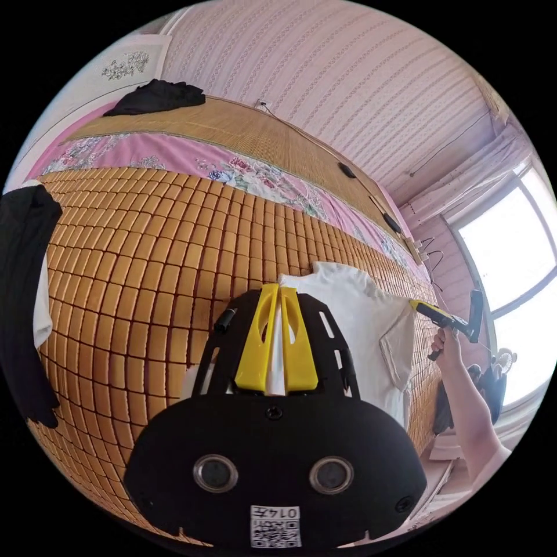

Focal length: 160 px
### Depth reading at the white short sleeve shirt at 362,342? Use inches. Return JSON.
{"value_in": 12}

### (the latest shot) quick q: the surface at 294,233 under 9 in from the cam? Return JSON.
{"value": false}

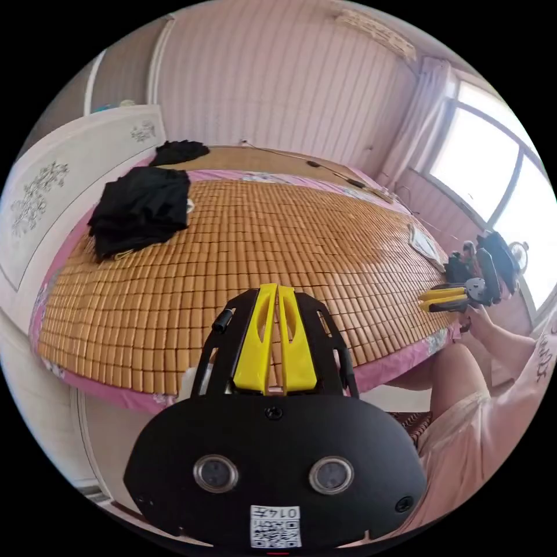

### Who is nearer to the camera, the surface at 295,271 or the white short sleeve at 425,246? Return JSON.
{"value": "surface at 295,271"}

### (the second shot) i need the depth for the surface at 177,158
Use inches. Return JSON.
{"value_in": 31}

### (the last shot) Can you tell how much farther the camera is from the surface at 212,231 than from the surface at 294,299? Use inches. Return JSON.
{"value_in": 13}

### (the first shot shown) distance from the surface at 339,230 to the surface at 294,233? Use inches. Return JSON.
{"value_in": 7}

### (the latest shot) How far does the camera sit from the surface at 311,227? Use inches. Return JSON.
{"value_in": 21}

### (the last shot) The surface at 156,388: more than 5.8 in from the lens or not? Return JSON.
{"value": true}

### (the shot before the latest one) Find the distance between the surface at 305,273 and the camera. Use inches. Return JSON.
{"value_in": 12}

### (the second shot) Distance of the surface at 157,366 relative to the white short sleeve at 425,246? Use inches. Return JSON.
{"value_in": 50}

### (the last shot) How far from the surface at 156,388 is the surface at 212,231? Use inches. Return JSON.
{"value_in": 16}

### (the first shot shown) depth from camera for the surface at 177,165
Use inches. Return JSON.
{"value_in": 10}

